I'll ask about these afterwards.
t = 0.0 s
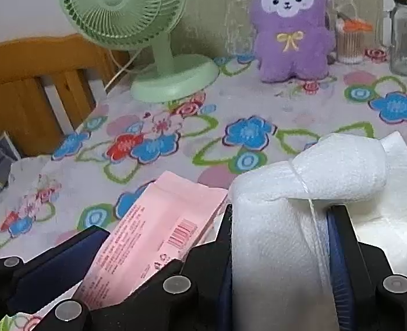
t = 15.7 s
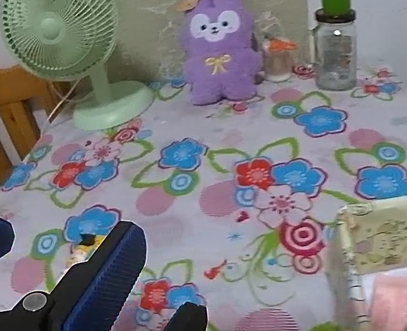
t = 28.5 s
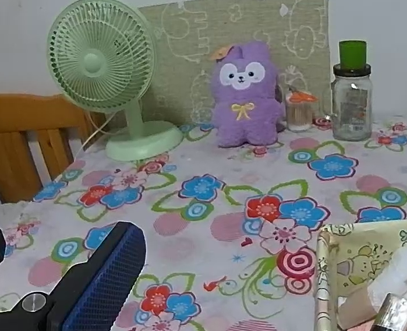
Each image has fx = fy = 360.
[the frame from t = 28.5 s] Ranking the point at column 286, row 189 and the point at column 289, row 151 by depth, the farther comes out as the point at column 289, row 151.
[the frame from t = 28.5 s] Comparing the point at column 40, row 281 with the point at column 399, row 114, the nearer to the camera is the point at column 40, row 281.
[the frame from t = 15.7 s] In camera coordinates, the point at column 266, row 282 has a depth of 0.333 meters.
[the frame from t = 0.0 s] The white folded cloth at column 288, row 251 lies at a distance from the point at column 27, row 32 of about 0.969 meters.
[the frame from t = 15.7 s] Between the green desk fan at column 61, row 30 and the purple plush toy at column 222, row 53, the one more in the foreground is the green desk fan.
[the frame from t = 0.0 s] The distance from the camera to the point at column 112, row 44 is 0.566 meters.
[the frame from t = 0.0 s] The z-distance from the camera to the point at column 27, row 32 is 0.834 meters.
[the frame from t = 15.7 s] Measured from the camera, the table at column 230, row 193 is 0.448 meters away.
